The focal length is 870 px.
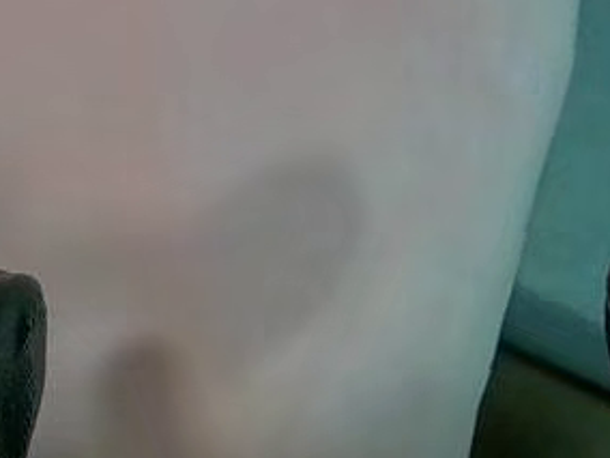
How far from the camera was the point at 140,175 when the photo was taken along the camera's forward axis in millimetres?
159

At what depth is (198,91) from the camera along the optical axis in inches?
6.39

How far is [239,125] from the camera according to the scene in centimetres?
16.4

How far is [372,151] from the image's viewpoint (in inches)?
7.13

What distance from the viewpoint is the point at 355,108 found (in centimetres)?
17.7

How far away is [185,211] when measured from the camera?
0.162 m

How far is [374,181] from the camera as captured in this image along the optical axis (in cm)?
18.3

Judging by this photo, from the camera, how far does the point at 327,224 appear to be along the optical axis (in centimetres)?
18.0
